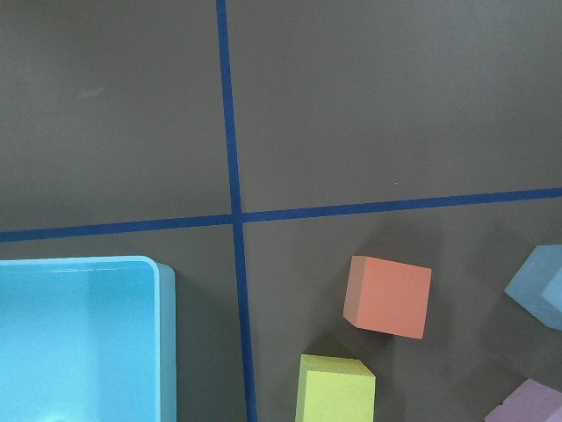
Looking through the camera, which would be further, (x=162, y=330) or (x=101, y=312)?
(x=101, y=312)

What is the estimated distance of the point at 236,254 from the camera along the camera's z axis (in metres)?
0.416

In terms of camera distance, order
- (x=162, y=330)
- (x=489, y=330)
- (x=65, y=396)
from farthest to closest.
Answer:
(x=489, y=330) → (x=65, y=396) → (x=162, y=330)

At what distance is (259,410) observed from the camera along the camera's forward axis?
0.405 metres

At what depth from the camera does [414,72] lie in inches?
17.30

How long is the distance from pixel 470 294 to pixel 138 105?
39.6cm

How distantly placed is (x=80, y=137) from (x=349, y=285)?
12.35 inches

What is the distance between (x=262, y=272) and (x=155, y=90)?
0.219 metres

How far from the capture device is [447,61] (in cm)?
44.2

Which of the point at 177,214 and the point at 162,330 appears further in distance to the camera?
the point at 177,214

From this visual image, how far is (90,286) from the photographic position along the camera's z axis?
1.324 feet

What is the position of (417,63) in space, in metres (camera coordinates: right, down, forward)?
(0.148, -0.161, 0.440)

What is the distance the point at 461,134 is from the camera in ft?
1.431

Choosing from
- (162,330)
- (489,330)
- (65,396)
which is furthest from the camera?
(489,330)

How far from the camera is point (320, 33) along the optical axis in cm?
43.9

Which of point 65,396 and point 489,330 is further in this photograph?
point 489,330

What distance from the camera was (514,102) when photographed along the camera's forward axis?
1.448 feet

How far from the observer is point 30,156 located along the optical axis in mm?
415

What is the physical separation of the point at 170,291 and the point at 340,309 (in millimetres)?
169

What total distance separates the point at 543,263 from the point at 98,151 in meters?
0.460

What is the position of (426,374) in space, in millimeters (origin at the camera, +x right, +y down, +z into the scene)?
(148, 164, 414)

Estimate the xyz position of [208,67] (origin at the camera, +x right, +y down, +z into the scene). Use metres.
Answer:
(-0.077, -0.153, 0.430)

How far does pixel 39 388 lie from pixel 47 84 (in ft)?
0.997
